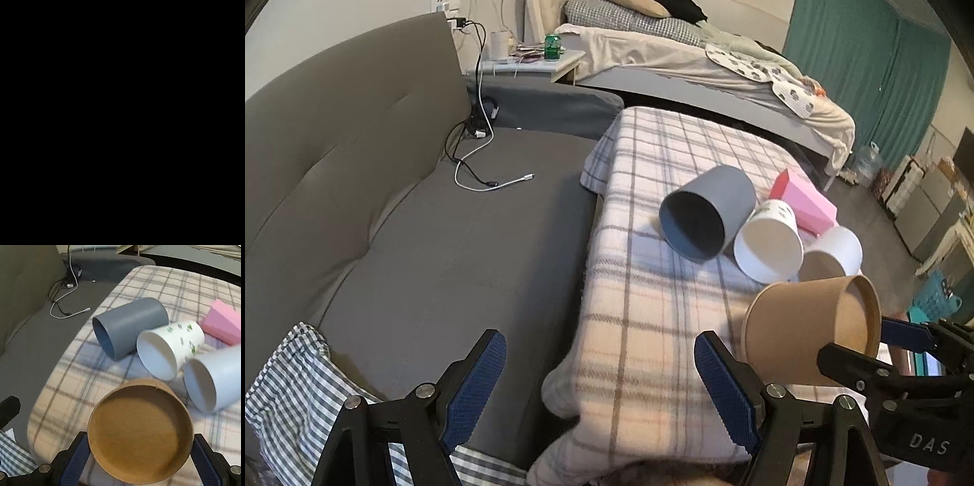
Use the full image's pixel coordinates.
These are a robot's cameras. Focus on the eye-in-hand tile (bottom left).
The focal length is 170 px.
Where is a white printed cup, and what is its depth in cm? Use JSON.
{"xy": [168, 348], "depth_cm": 19.3}
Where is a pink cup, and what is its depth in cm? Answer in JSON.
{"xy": [228, 326], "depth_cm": 24.0}
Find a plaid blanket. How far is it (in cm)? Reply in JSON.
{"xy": [237, 442], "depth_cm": 19.5}
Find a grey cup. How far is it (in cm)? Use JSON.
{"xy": [130, 329], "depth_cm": 21.6}
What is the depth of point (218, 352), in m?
0.185
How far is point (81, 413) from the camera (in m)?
0.217
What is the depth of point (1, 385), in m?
0.477
